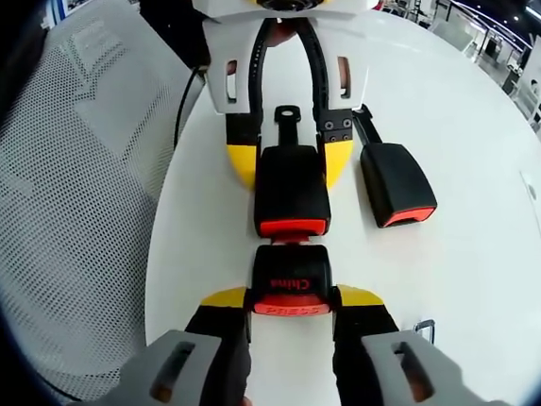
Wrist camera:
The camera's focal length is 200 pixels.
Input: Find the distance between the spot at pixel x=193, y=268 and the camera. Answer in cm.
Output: around 13.8cm
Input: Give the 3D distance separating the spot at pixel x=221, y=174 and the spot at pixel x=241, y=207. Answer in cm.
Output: around 4.0cm
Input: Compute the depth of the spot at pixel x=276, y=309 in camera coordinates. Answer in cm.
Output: around 10.2cm
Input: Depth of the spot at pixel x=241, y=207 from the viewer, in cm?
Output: around 15.9cm
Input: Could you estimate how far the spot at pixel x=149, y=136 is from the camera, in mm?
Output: around 189mm
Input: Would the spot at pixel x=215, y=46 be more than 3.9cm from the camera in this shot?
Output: yes
